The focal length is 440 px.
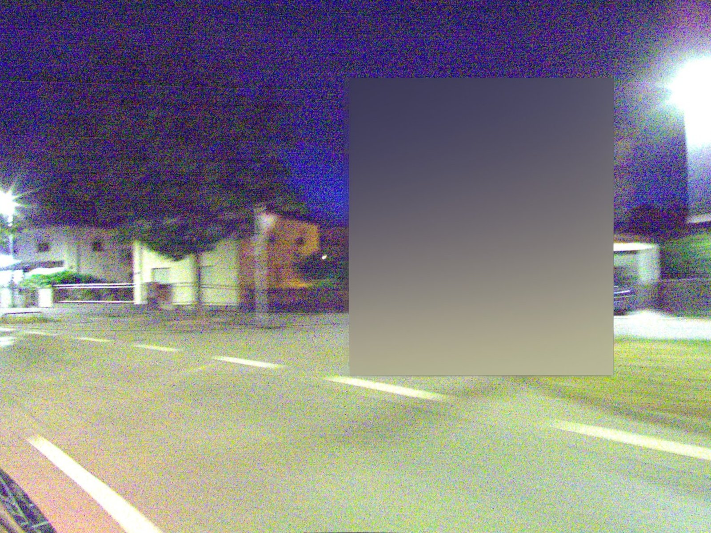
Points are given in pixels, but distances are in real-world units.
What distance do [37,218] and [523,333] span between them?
1527 inches

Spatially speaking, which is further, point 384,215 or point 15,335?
point 384,215

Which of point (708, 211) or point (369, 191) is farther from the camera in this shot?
point (369, 191)

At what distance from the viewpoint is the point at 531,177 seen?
17474 mm

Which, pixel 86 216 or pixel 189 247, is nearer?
pixel 189 247

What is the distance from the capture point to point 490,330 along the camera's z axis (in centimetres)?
1058

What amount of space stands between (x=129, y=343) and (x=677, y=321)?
1319 centimetres

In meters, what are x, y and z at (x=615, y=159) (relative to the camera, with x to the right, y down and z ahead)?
(4.44, -1.77, 7.54)

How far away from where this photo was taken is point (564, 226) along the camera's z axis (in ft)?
55.7

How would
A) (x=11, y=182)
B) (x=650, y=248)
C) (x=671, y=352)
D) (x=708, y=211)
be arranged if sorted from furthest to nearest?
(x=11, y=182)
(x=650, y=248)
(x=708, y=211)
(x=671, y=352)

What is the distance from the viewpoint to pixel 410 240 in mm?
19898

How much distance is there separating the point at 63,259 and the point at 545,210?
33.5m

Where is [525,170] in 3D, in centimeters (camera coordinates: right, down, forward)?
(676, -373, 1762)

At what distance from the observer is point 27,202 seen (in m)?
36.6

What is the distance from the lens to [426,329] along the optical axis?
11.0 meters

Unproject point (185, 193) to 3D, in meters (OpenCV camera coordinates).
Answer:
(-5.69, -2.38, 14.91)

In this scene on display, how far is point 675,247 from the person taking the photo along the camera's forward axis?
14716mm

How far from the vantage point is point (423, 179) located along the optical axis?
19.6 m

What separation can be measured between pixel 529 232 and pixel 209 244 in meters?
12.1

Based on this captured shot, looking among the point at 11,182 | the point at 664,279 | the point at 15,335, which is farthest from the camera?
the point at 11,182

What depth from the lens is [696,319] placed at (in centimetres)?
1105

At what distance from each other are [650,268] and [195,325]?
16102 millimetres

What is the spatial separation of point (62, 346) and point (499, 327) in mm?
10206
